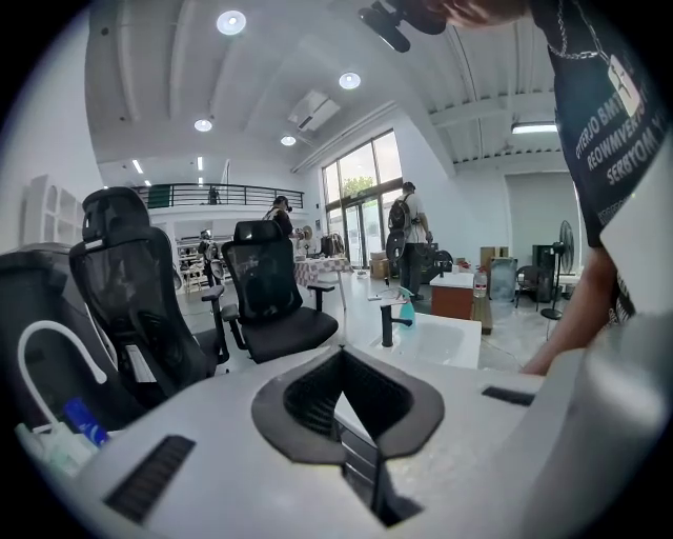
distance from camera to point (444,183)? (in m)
Approximately 3.112 metres

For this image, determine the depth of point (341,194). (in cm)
Approximately 571.7 centimetres

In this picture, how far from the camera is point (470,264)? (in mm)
Approximately 2509 millimetres

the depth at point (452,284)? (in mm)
Approximately 1343 millimetres

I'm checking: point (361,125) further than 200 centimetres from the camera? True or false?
True

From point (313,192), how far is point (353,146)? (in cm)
Approximately 237.8 centimetres

